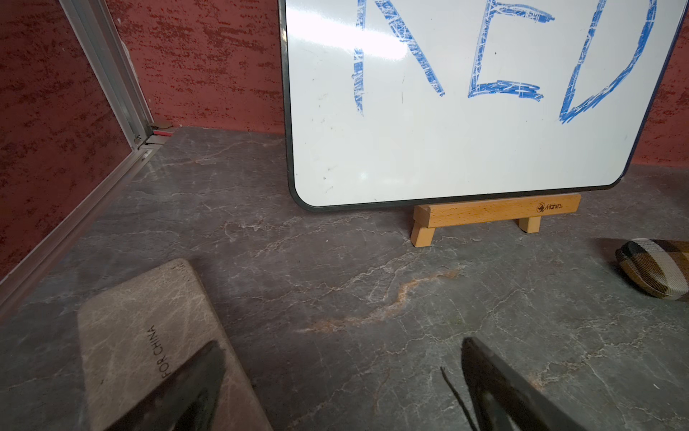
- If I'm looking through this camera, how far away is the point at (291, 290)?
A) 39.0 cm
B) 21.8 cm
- B
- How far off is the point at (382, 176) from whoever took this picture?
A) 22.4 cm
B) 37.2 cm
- A
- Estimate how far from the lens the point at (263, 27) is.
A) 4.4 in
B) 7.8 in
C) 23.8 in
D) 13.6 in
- D
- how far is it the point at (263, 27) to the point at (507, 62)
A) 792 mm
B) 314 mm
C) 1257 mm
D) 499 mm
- B
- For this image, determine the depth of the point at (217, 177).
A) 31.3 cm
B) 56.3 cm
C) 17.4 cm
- A
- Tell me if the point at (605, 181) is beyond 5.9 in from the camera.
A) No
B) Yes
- B
